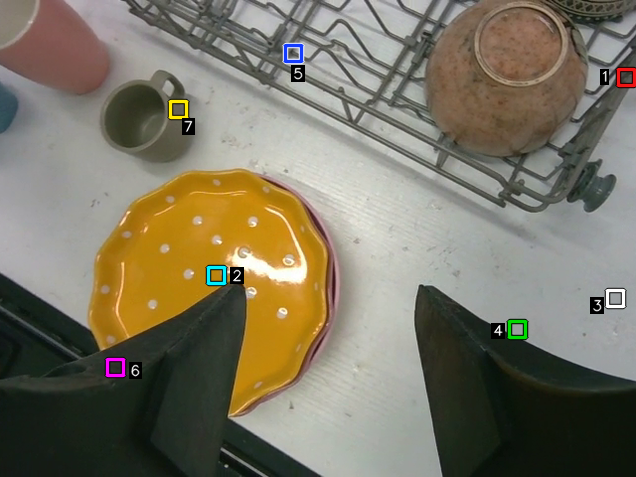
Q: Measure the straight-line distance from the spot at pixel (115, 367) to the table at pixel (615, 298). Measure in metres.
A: 0.384 meters
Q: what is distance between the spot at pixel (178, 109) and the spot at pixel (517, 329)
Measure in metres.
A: 0.355 meters
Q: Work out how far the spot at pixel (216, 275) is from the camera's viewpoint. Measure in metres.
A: 0.356 meters
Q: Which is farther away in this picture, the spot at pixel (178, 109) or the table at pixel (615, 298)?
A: the spot at pixel (178, 109)
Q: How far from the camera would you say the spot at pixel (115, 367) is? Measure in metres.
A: 0.077 meters
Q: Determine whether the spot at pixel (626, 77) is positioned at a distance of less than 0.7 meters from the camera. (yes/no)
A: yes
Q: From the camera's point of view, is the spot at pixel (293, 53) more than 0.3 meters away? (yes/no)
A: yes
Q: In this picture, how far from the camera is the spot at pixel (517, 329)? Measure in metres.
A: 0.351 meters
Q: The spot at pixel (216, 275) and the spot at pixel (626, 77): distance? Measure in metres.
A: 0.333 meters
